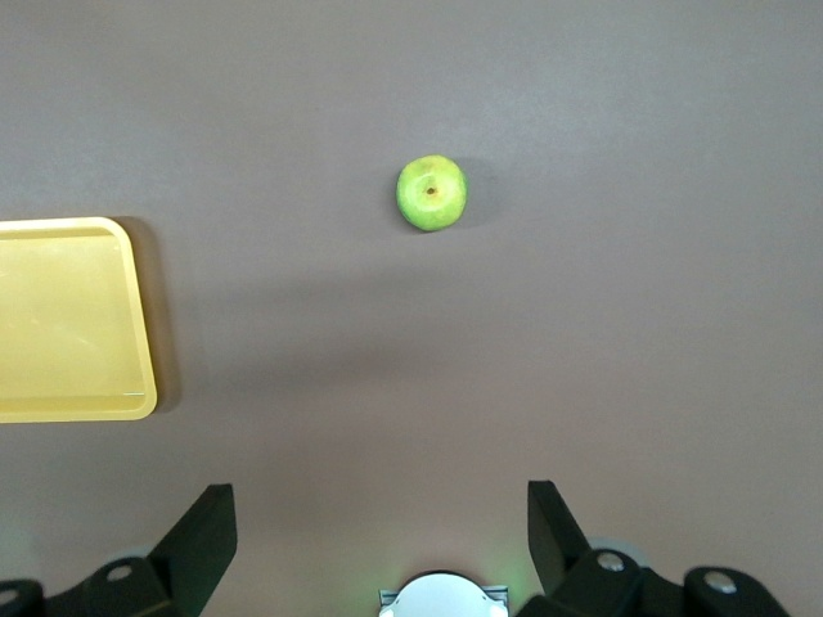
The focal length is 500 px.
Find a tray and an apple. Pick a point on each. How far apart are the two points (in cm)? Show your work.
Tray: pixel (75, 360), depth ≈ 66.4 cm
Apple: pixel (432, 187), depth ≈ 52.4 cm
Difference across the image ≈ 51.6 cm
Depth difference = 66.4 - 52.4 = 14.0 cm
Total distance = √(difference across the image² + depth difference²) = √(51.6² + 14.0²) = 53.5 cm
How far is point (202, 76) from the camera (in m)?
0.571
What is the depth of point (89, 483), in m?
0.714
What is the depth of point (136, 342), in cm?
65.2
